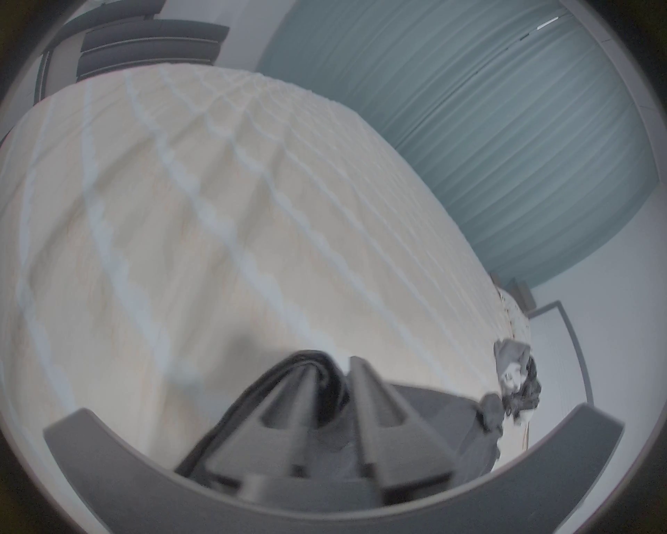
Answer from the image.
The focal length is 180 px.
1. Find the real distance, not the image one, between pixel (223, 270) and pixel (247, 281). [metres] Answer in a sentence.
It comes to 0.018 m.
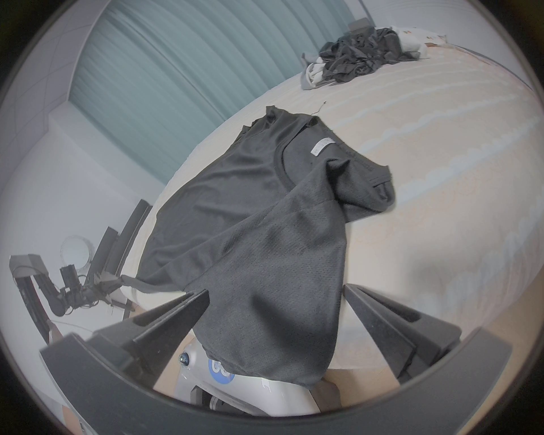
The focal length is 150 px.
2. Find the real distance, not the image one, between pixel (227, 102) and pixel (367, 177). [metres] Answer in a sentence.
It comes to 1.765 m.
